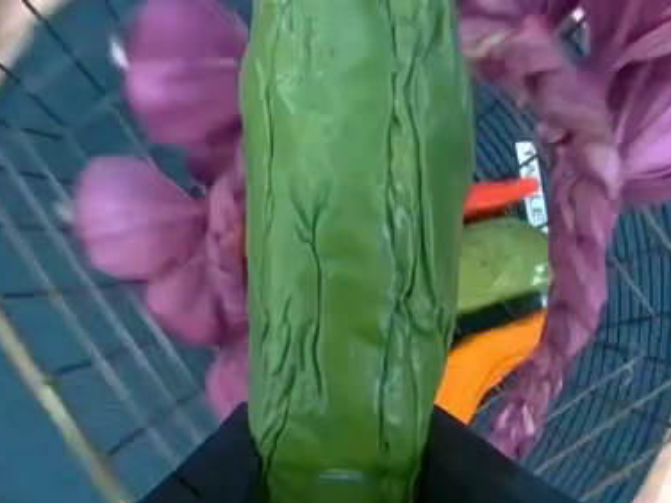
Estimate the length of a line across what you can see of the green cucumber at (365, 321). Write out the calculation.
Physical size ≈ 3.0 cm
Edges: (248, 321), (455, 321)
Size in pixels = 455 - 248 = 207 px
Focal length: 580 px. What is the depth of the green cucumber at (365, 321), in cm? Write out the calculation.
Depth = focal length * physical size / size in pixels = 580 * 3.0 / 207 = 8.4 cm
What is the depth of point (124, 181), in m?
0.21
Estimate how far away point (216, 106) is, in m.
0.20
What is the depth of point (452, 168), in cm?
8.3
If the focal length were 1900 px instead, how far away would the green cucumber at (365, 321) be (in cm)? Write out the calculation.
Depth = focal length * physical size / size in pixels = 1900 * 3.0 / 207 = 27.5 cm
